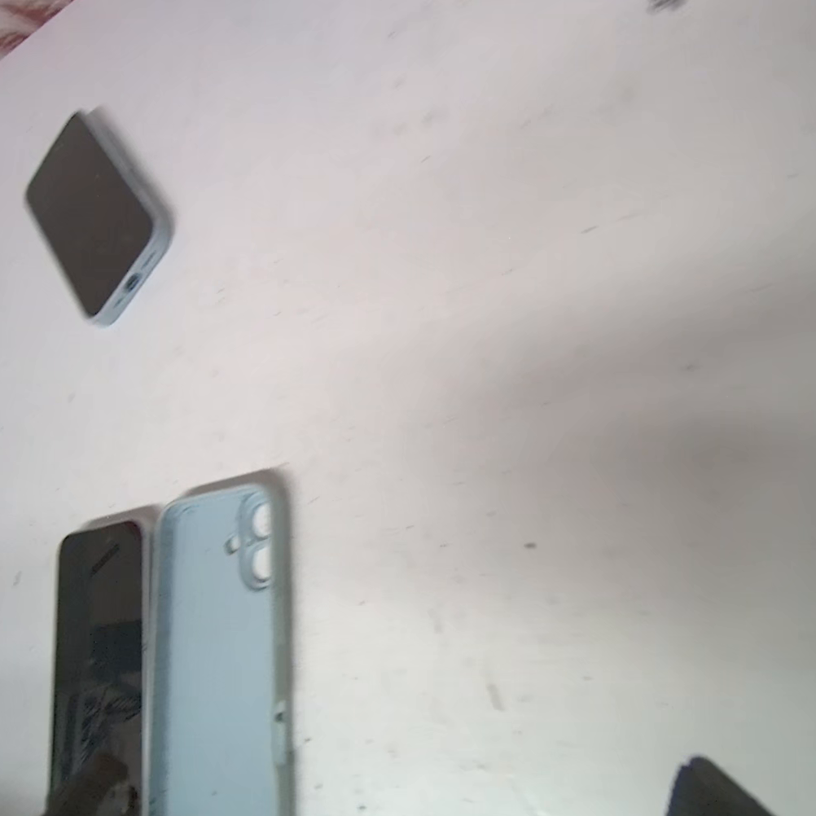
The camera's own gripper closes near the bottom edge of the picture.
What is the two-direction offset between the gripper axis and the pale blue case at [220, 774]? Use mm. Aligning the claw with the pale blue case at [220, 774] in the gripper frame takes 77 mm to the left and 127 mm down.
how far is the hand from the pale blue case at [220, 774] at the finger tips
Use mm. The gap from the gripper tips to the pale blue case at [220, 774] is around 176 mm.
